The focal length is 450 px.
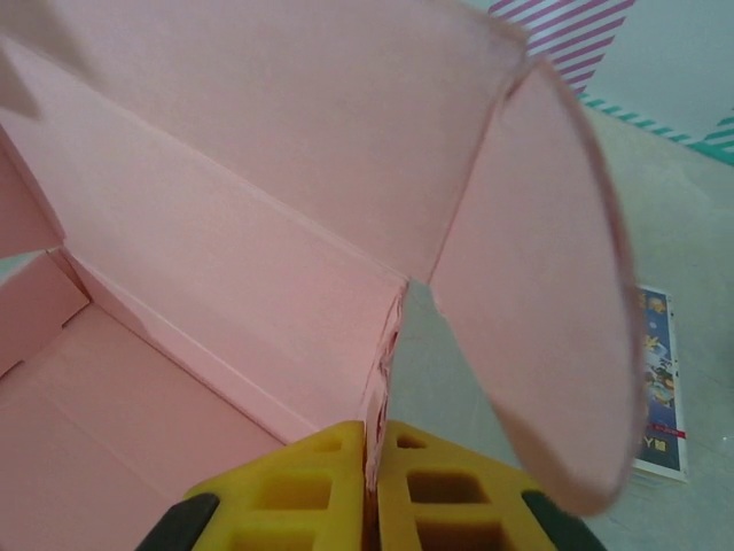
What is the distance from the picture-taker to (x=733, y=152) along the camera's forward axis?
30.2 cm

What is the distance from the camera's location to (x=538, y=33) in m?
0.31

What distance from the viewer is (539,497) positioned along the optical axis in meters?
0.06

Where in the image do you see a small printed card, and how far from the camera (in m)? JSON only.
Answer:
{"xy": [656, 390], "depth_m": 0.191}

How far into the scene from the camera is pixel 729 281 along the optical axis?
0.799 feet

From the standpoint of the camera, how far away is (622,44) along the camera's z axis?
0.954 ft

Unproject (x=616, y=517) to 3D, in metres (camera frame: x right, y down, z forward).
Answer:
(0.104, 0.098, 0.182)

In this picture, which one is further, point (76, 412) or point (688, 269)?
point (688, 269)

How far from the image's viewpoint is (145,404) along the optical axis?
188 millimetres

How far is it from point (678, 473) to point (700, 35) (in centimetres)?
25.3

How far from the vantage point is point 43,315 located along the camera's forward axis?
0.19 metres

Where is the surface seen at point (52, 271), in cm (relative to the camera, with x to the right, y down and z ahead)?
(-12.6, -0.2, 18.2)

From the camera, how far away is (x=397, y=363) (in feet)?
0.69

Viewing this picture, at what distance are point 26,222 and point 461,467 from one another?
17.5 cm

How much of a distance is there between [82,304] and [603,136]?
317 mm

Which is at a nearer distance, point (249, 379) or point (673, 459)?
point (249, 379)

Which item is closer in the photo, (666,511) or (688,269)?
(666,511)

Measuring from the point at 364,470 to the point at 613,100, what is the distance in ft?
1.12
